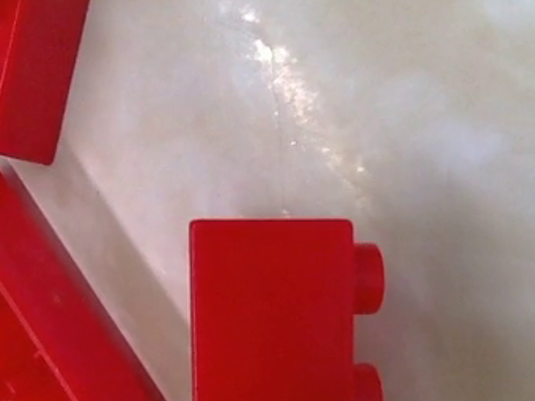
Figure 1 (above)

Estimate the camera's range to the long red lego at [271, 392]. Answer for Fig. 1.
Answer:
It's roughly 69 millimetres from the lens.
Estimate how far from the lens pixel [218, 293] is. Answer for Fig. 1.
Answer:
Close to 71 millimetres.
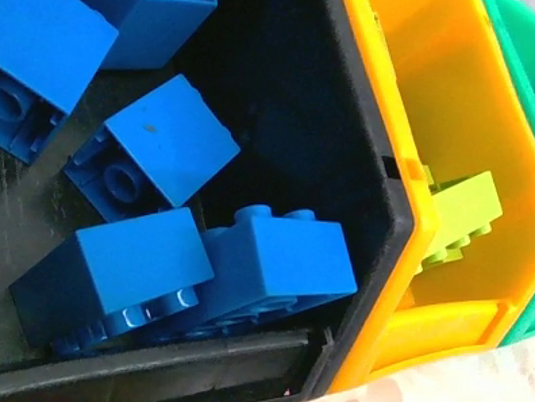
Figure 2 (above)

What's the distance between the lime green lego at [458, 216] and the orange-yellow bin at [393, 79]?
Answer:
65 millimetres
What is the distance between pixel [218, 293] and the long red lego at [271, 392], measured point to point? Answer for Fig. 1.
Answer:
About 13 millimetres.
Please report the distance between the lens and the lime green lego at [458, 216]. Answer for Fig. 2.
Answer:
Its depth is about 202 millimetres.
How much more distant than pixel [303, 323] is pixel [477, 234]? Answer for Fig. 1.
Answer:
Depth difference is 32 millimetres.
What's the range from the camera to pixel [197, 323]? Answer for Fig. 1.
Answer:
Maybe 70 millimetres.
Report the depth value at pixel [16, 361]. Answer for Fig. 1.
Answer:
Pixel [16, 361] sits about 99 millimetres away.
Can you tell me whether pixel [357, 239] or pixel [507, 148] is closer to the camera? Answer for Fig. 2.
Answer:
It's pixel [357, 239].
